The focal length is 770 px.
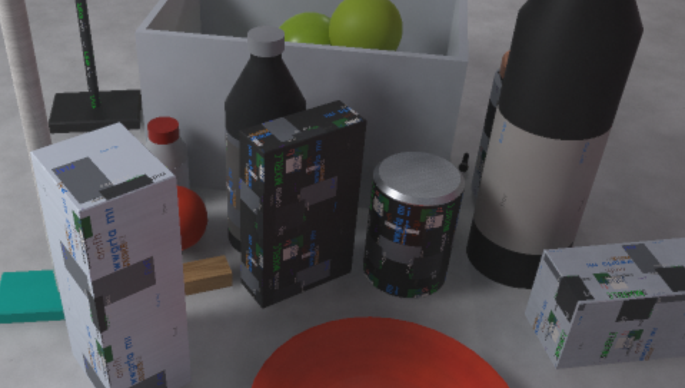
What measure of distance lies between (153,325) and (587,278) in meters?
0.33

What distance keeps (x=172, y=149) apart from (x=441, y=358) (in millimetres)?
310

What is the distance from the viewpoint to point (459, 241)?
29.74 inches

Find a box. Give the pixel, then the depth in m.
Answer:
(117,264), 0.478 m

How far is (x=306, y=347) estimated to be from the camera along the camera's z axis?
605 millimetres

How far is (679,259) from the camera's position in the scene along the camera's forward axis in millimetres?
641

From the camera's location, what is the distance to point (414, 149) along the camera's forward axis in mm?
739

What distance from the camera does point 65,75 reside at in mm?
972

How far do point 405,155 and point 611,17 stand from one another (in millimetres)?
188

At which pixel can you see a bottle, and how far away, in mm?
[557,103], 600 mm

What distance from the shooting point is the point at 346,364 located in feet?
2.00

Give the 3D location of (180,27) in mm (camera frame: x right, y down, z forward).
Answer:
(-173, -179, 818)

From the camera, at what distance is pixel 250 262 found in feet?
2.13

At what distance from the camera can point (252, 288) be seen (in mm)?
665

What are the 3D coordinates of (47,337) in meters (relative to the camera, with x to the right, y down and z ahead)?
(-0.244, 0.119, 0.614)
